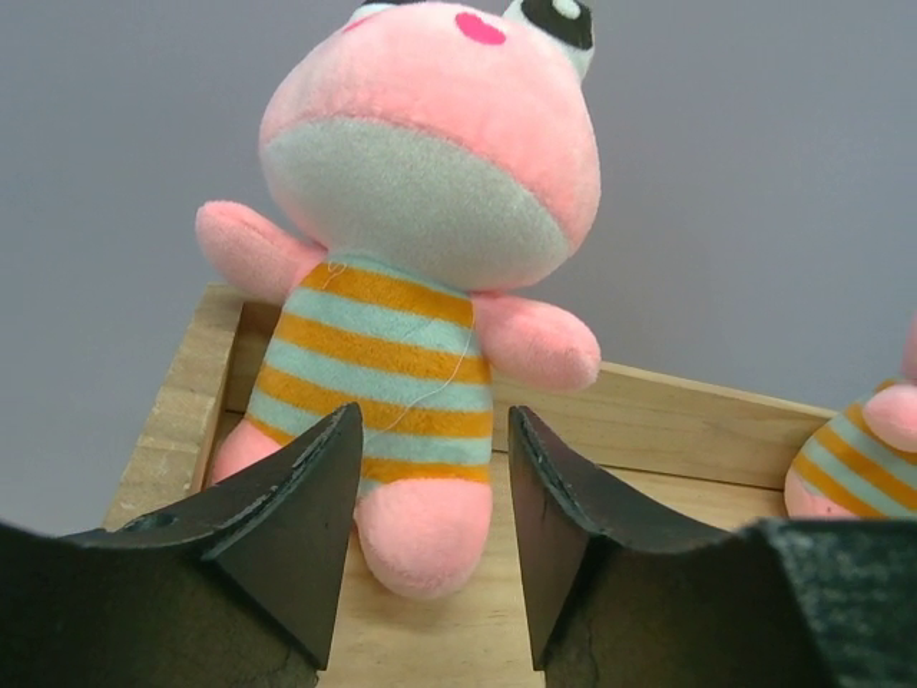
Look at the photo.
Prompt: In the image, should the striped outfit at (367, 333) move up or down to reach the upper-centre striped doll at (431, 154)?
Response: Up

Prompt: Quick check: is the striped outfit left or right of the hand in the frame?
Response: Left

